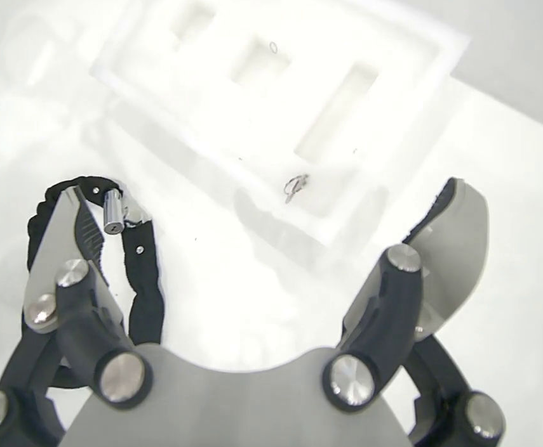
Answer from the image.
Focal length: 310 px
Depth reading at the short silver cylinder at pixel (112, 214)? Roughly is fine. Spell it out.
twenty-nine centimetres
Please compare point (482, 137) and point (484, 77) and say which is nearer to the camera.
point (482, 137)
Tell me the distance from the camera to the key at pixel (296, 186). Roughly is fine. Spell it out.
twenty-six centimetres
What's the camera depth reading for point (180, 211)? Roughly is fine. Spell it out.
thirty-two centimetres
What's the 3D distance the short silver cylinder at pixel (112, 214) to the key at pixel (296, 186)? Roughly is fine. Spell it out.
eighteen centimetres
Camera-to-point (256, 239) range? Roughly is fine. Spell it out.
thirty-one centimetres
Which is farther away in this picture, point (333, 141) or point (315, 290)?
point (315, 290)
